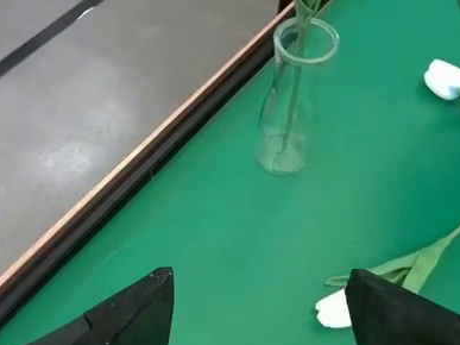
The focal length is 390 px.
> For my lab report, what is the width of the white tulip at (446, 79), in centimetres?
I'd estimate 4.0 centimeters.
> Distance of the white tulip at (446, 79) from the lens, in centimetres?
The depth is 42.3 centimeters.
